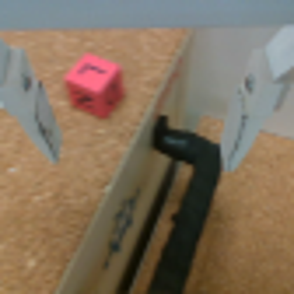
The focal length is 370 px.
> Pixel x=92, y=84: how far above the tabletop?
36 millimetres
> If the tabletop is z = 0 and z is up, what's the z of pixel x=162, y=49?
0 millimetres
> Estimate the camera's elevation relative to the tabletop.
252 millimetres
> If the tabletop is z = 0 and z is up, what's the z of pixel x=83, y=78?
36 millimetres
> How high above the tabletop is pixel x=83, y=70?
33 millimetres
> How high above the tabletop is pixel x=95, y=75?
36 millimetres
